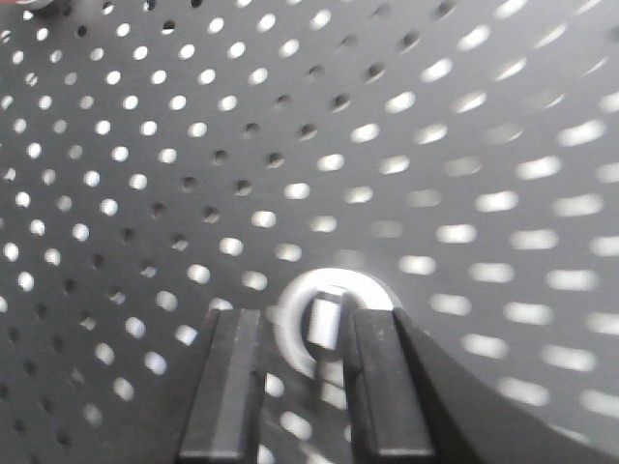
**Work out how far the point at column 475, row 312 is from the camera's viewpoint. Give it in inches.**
Looks like 5.8 inches.

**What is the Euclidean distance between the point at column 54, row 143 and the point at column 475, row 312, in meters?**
It comes to 0.175 meters.

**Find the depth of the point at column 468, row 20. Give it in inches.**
About 6.0 inches.

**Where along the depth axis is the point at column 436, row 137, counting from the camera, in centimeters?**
The camera is 15.3 centimeters from the point at column 436, row 137.

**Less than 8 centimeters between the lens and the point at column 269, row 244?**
No

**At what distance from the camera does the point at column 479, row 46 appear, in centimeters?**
Close to 15.0 centimeters.

